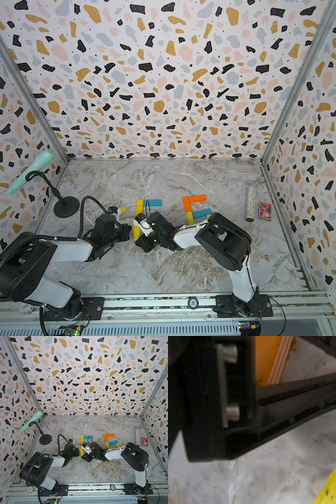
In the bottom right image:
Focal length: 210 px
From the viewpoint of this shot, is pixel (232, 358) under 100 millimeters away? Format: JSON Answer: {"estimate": true}
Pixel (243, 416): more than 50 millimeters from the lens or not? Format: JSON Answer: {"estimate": true}
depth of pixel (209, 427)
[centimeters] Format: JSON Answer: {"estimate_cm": 8}
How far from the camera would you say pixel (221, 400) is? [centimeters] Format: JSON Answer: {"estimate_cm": 7}
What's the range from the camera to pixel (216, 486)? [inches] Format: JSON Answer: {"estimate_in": 6}
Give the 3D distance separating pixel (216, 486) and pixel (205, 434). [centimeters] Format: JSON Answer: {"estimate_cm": 8}
